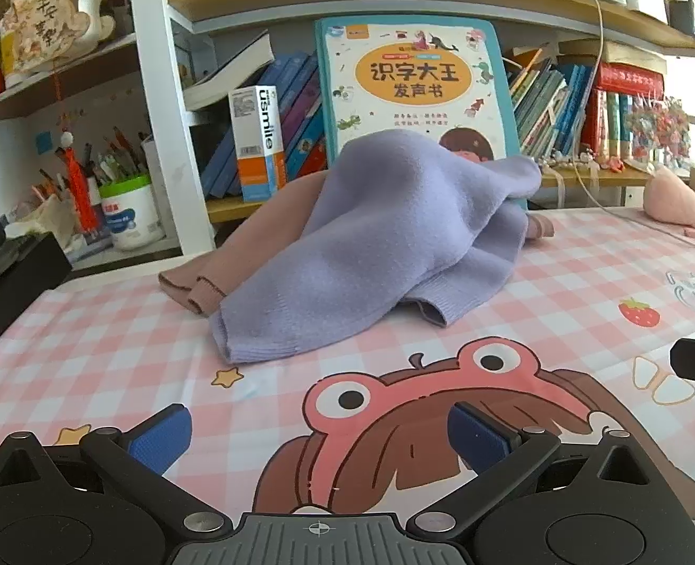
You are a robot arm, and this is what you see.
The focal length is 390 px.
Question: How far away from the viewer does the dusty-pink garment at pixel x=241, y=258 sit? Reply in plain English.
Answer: The dusty-pink garment at pixel x=241, y=258 sits about 13.0 inches away.

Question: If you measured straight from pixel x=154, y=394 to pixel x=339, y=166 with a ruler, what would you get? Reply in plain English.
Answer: Roughly 9.6 inches.

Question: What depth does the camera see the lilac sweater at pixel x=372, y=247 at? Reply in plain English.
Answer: Looks like 10.7 inches.

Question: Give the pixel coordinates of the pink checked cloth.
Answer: x=82, y=337

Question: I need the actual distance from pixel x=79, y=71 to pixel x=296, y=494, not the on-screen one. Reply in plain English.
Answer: Roughly 24.8 inches in a straight line.

